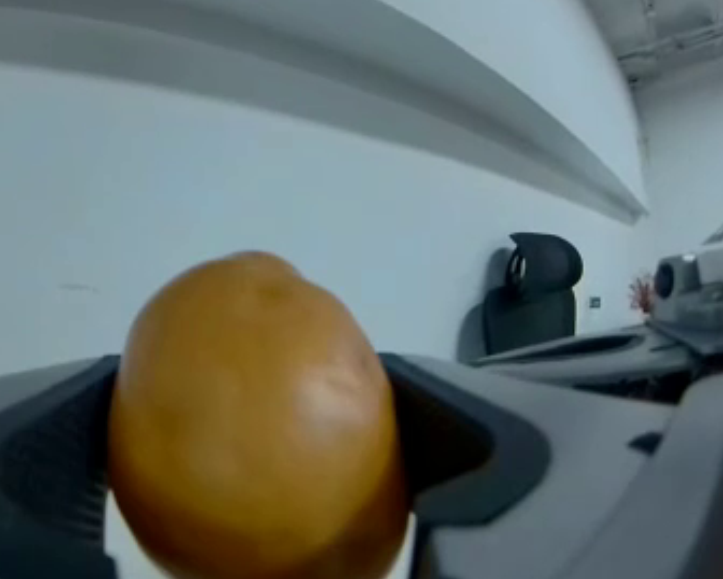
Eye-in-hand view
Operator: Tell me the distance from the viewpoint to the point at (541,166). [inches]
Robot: 45.5 inches
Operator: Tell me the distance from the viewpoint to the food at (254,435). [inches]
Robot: 2.6 inches
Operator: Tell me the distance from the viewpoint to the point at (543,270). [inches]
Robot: 35.1 inches
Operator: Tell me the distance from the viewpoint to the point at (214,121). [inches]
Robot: 15.1 inches
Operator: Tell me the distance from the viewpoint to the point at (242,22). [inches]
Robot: 14.9 inches
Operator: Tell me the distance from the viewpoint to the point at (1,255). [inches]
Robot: 9.2 inches
